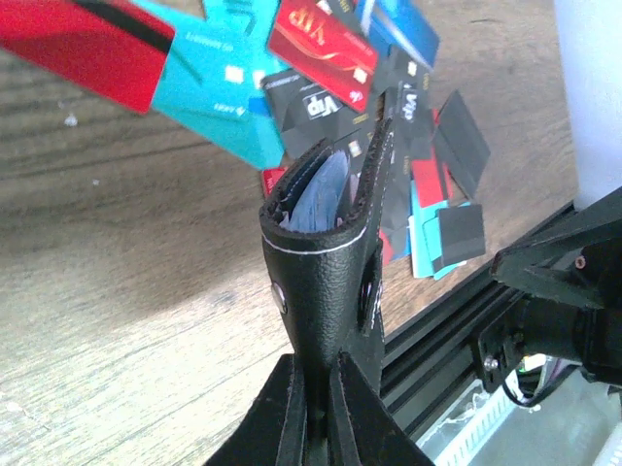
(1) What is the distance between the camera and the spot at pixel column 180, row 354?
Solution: 21 centimeters
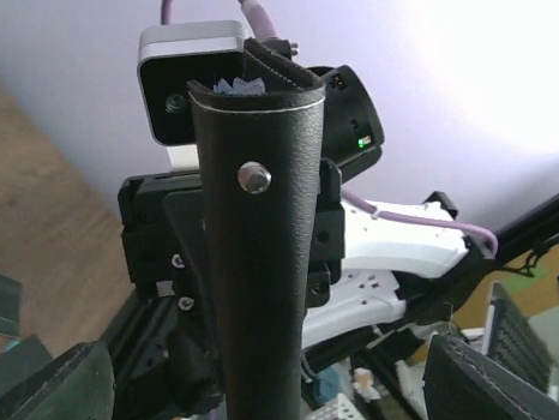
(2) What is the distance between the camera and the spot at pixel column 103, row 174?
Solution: 79 centimeters
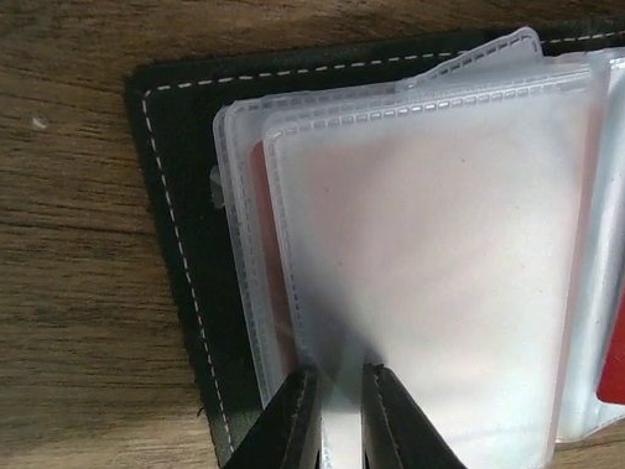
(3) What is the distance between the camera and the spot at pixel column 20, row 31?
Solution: 7 centimeters
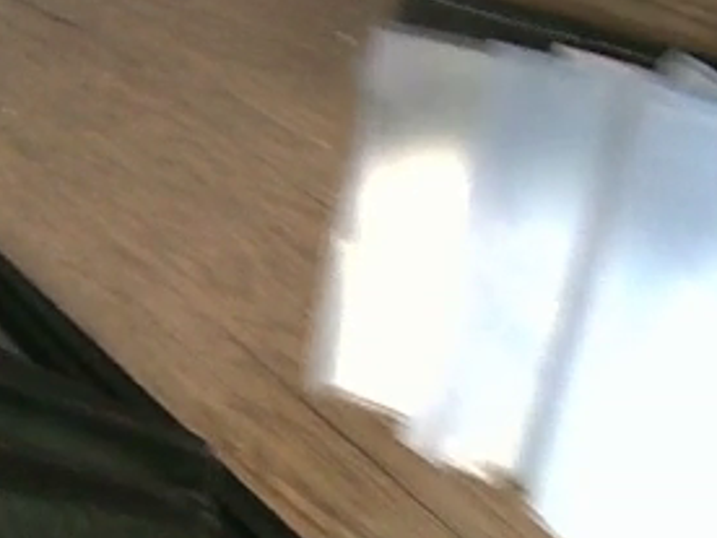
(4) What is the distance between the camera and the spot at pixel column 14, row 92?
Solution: 44 centimeters
